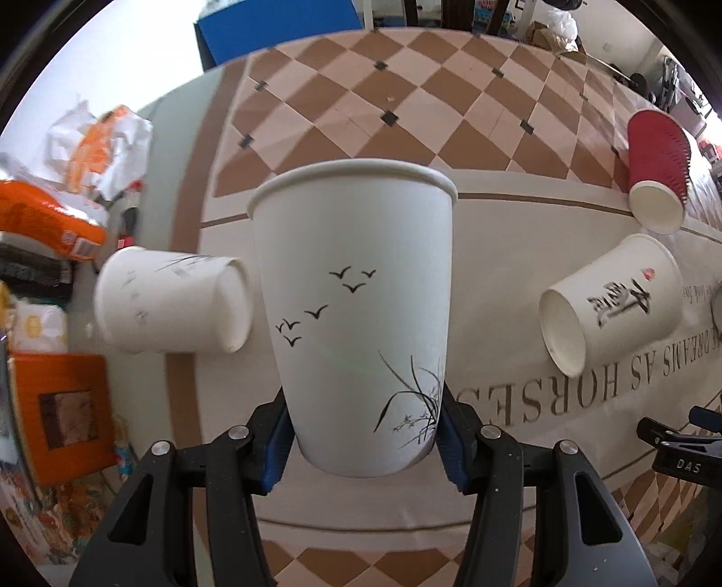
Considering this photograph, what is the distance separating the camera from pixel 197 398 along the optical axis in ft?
0.558

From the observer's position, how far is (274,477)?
0.067 m

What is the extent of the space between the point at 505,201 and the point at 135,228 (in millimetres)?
331

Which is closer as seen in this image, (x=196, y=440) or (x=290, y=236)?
(x=290, y=236)

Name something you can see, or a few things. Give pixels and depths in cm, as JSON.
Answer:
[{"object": "tablecloth", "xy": [497, 217], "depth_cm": 16.7}]

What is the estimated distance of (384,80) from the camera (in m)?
0.191

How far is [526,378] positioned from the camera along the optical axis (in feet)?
0.501

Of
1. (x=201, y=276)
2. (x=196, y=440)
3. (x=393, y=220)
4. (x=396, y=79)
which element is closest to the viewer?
(x=393, y=220)

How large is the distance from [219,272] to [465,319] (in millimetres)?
144

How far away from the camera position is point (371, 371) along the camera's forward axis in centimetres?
7.1

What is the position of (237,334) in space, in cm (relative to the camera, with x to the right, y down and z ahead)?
(-7.6, 1.7, 15.4)

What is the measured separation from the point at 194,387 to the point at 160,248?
0.124 meters

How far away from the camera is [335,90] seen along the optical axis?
194 mm

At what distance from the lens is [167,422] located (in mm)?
170

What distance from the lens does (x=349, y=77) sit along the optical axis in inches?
7.68

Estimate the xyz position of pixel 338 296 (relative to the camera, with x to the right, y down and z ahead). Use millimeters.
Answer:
(-6, -2, 67)

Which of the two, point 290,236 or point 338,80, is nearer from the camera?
point 290,236

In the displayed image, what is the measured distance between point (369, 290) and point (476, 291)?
11.9 cm
